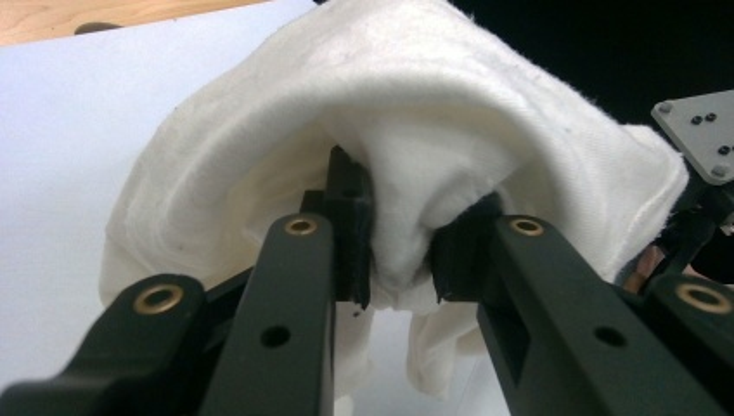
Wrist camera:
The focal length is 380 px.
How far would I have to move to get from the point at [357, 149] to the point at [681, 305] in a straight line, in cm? 6.9 cm
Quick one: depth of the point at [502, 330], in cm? 7.8 cm
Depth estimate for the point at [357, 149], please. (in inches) 3.6 in
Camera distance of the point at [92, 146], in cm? 24.2 cm
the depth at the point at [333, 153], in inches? 3.9 in
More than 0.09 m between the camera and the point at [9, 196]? yep
